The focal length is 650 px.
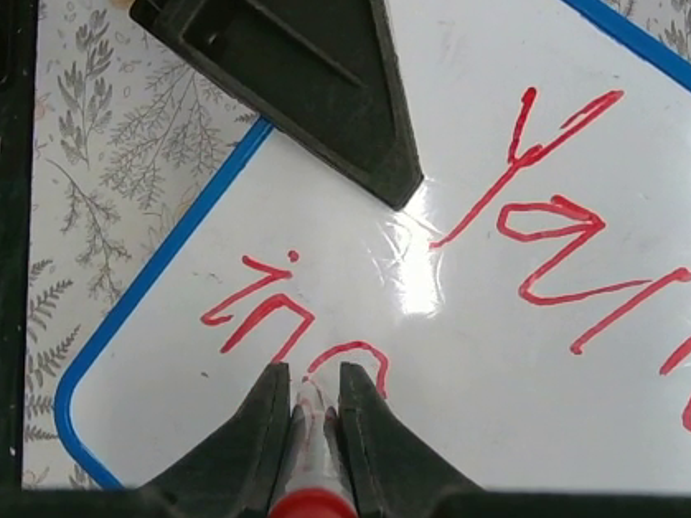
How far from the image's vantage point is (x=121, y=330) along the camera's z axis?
0.678ft

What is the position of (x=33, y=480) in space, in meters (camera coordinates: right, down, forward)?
(-0.189, 0.134, 0.377)

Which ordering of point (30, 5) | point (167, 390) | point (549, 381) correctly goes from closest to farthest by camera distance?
1. point (549, 381)
2. point (167, 390)
3. point (30, 5)

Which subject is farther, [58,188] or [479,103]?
[58,188]

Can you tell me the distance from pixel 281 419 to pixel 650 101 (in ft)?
0.459

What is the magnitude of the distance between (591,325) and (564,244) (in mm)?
24

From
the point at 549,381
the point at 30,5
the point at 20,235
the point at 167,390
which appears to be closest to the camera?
the point at 549,381

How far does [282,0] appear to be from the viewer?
187mm

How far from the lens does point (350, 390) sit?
0.418ft

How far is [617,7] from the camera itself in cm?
45.3

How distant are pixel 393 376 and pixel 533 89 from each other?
0.302 ft

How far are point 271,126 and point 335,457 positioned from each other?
0.427 feet

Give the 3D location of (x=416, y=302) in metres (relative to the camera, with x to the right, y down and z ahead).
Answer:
(0.021, 0.013, 0.192)

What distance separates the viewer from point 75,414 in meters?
0.209

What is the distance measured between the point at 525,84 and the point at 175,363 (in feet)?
0.443

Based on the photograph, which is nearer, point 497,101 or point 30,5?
point 497,101

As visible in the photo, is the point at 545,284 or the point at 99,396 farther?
the point at 99,396

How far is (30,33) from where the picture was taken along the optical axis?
440 mm

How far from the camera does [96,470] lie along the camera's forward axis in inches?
8.17

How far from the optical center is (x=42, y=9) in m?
0.442

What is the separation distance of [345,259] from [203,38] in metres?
0.075

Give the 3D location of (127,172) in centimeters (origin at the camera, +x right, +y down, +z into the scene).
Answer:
(-14.2, -5.6, 41.9)

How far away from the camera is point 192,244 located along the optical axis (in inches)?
8.01
